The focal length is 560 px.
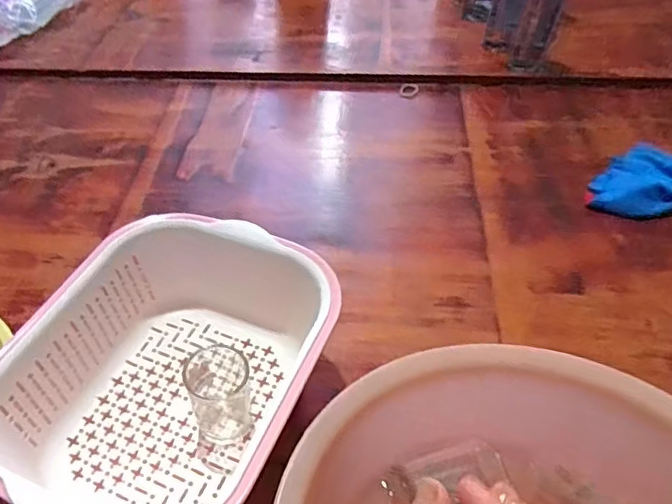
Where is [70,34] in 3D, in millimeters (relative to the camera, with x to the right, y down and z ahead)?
(-521, -422, 1069)

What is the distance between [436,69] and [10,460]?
2.820 feet

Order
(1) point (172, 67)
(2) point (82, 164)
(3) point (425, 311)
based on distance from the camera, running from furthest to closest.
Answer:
1. (1) point (172, 67)
2. (2) point (82, 164)
3. (3) point (425, 311)

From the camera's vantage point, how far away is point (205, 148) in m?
0.83

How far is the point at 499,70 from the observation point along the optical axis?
98.3cm

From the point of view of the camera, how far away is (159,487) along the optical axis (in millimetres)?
445

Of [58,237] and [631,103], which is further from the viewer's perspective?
[631,103]

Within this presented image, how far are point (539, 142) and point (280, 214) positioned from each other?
385 millimetres

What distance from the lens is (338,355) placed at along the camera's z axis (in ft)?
1.88

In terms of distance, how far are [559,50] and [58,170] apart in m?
0.81

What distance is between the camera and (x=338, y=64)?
101.6 cm

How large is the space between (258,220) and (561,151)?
428 mm

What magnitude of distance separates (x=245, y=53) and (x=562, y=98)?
1.704 feet

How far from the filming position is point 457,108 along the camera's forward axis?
913 millimetres

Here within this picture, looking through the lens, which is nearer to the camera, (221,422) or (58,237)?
(221,422)

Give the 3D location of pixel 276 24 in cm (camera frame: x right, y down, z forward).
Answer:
(-14.9, -51.7, 134.4)

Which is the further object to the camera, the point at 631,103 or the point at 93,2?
the point at 93,2

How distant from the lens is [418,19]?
3.740 ft

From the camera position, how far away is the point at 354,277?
2.156 ft

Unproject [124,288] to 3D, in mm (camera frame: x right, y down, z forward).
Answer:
(-212, 36, 531)

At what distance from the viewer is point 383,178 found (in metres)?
0.79

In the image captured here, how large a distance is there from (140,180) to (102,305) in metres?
0.31

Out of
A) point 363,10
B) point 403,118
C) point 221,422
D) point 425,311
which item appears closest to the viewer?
point 221,422
